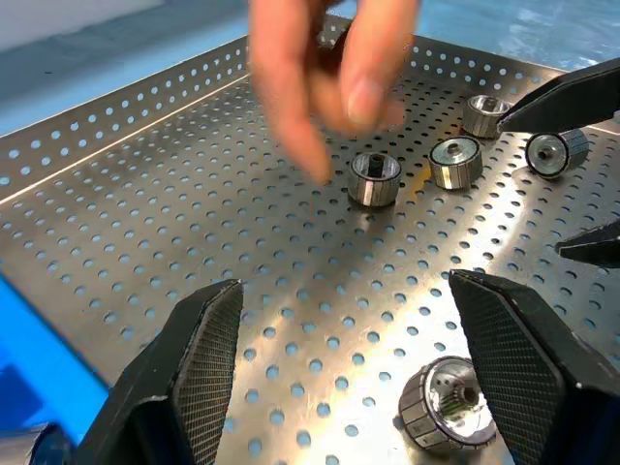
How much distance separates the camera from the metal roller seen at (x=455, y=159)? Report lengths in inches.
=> 11.3 inches.
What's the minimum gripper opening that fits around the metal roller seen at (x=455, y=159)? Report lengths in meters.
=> 0.036 meters.
